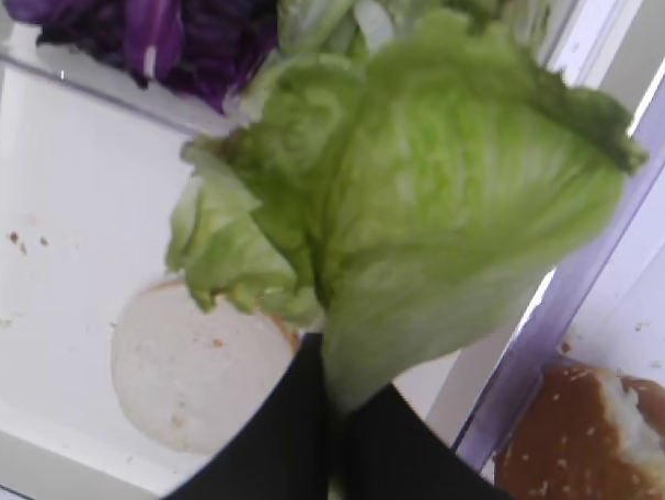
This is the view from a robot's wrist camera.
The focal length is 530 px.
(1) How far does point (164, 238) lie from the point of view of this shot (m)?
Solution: Approximately 0.249 m.
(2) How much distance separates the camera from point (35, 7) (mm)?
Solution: Roughly 188 mm.
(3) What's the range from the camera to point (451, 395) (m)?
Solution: Somewhere near 0.251 m.
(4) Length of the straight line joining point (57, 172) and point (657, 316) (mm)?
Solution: Around 272 mm, point to point.
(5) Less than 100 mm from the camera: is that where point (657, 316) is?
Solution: no
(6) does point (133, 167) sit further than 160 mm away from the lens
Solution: yes
